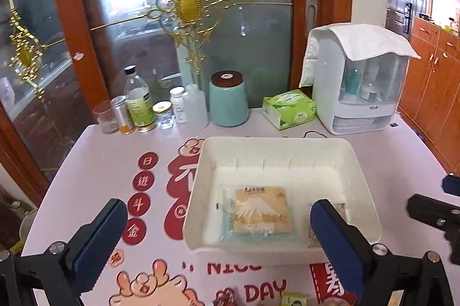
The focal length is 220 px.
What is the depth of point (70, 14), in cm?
47.3
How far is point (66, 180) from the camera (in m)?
0.516
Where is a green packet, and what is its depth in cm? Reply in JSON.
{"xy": [287, 109], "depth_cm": 57.5}
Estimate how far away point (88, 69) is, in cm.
59.1
